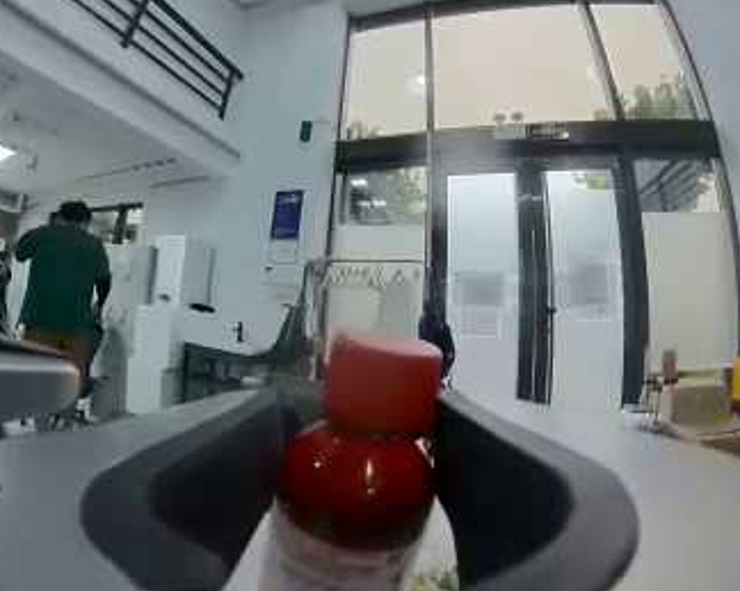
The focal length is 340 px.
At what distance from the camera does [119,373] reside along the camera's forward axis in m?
3.077

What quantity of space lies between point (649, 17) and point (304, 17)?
3.890 metres

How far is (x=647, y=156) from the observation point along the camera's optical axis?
2328 millimetres

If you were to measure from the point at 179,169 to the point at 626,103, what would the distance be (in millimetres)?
4615

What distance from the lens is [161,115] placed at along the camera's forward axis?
2.338m

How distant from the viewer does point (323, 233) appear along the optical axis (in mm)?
3064

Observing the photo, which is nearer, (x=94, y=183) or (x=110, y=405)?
(x=110, y=405)

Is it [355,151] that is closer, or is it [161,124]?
[161,124]

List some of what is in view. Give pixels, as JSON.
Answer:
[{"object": "small bottle", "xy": [352, 519]}]

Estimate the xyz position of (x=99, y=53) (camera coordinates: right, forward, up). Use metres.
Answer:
(-1.948, 1.653, 1.626)

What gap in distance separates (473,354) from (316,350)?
4.097 ft

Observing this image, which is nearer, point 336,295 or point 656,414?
point 656,414

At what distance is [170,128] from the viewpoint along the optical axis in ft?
8.053

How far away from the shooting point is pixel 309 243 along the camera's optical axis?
2905 mm

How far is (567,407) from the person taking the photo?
247.3cm

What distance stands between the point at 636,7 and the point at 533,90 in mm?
1722

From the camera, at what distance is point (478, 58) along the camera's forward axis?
2.807m

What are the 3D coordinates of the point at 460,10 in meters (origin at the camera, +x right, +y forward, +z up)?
(1.034, 2.887, 3.044)
